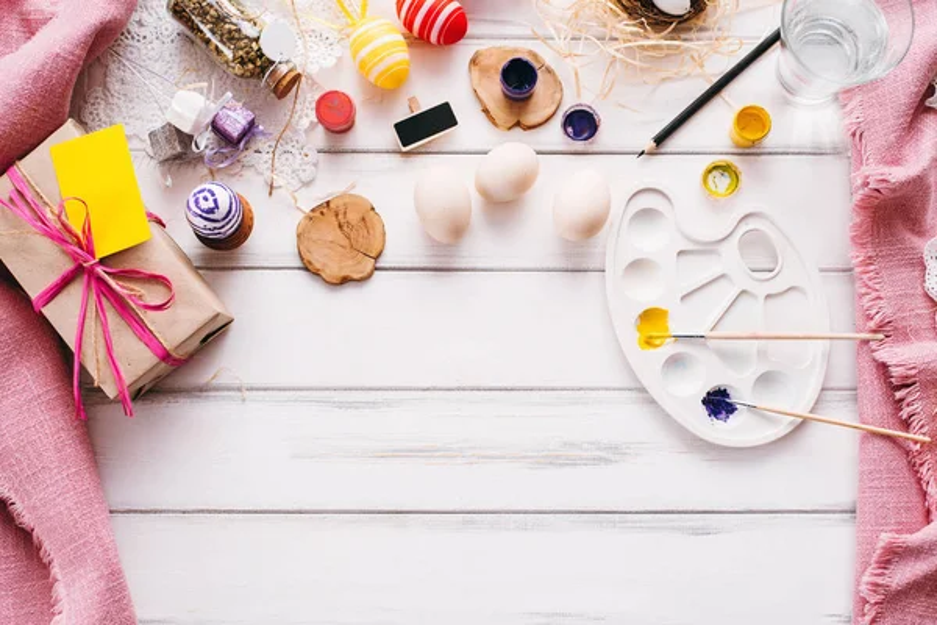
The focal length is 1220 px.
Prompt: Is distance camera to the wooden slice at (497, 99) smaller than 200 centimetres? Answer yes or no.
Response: yes

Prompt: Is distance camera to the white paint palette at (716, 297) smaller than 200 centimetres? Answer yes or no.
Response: yes

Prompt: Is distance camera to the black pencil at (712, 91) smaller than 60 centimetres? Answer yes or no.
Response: no

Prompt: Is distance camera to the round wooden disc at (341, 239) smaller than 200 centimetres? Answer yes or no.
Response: yes

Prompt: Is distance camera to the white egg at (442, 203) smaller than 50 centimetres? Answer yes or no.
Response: no

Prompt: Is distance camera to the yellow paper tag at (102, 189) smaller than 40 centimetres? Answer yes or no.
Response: no

